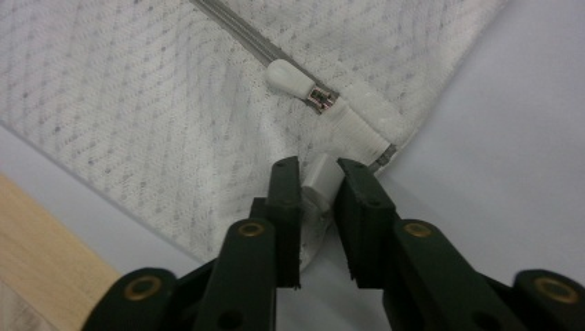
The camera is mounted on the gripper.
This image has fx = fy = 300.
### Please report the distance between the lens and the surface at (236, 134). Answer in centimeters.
13.3 cm

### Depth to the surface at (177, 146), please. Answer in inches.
5.3 in

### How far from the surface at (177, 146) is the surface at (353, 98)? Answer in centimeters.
8.1 cm

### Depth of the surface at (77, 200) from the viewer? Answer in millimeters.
134 mm

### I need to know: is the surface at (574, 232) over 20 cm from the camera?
no

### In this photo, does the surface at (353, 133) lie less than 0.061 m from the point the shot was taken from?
no

